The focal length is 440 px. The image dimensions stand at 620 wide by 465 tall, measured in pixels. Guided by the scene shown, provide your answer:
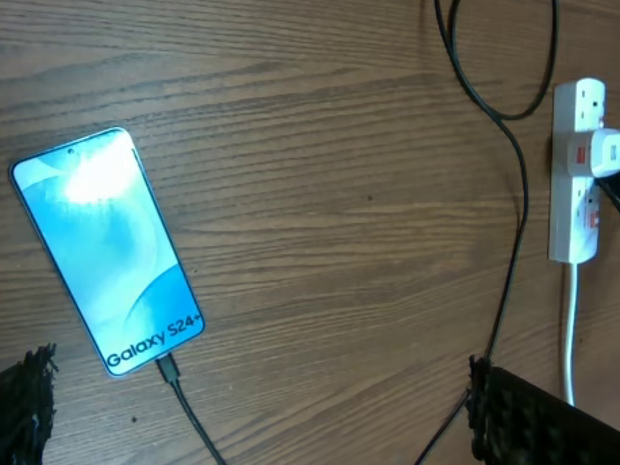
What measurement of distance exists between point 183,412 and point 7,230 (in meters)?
0.183

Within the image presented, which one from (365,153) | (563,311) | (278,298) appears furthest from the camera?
(563,311)

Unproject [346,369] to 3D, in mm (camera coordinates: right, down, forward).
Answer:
(32, 126, 409)

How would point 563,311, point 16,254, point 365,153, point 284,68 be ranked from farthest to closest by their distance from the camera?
point 563,311 > point 365,153 > point 284,68 > point 16,254

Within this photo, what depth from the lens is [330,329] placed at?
0.394 meters

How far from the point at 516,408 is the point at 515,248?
47.3 cm

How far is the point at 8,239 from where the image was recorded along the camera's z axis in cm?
25.4

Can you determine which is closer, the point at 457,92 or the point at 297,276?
the point at 297,276

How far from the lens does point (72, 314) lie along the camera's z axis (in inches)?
10.96

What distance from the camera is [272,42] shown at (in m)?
0.332

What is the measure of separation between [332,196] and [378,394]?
0.659 feet

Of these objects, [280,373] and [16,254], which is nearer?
[16,254]

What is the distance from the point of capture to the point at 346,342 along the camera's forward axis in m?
0.405

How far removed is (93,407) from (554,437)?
0.305 m

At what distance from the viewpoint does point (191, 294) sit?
0.312 metres

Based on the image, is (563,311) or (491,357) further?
(563,311)

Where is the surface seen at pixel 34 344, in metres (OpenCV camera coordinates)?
(-0.180, 0.073, 0.269)

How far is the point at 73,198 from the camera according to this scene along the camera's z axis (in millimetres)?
264

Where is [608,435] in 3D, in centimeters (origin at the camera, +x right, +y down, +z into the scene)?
(4.3, 2.9, 6.8)

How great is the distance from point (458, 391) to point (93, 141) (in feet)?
1.448

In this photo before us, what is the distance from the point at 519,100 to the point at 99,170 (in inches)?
17.05

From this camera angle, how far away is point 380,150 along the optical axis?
399 mm

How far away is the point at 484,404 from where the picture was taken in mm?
95
